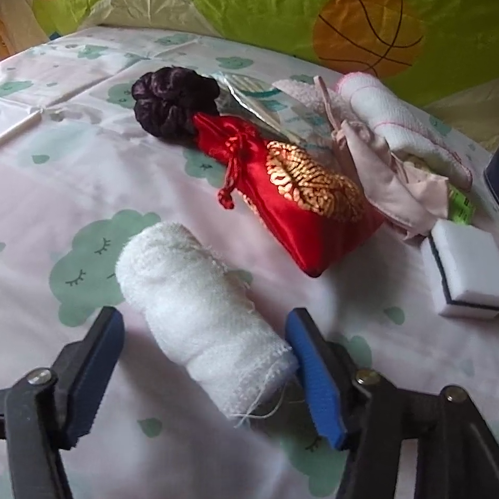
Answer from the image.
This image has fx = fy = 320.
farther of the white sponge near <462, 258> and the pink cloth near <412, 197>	The pink cloth.
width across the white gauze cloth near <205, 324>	0.038 m.
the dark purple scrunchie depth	0.197 m.
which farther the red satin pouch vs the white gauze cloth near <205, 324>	The red satin pouch.
